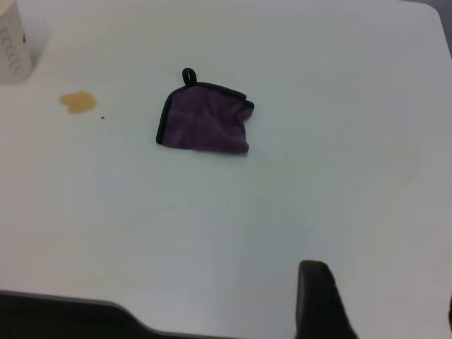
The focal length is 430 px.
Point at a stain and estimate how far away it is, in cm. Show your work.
Position in the image: (82, 102)
Endpoints: (66, 105), (95, 98)
Span in pixels = √((95 - 66)² + (105 - 98)²) = 30 px
Actual span ≈ 4.0 cm
Distance from the camera = focal length · actual span / span in pixels = 430 · 4.0 / 30 = 57.3 cm
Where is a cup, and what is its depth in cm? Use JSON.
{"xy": [15, 53], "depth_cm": 56.1}
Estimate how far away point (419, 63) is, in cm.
66.5
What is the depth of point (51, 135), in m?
0.560
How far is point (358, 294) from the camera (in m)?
0.476
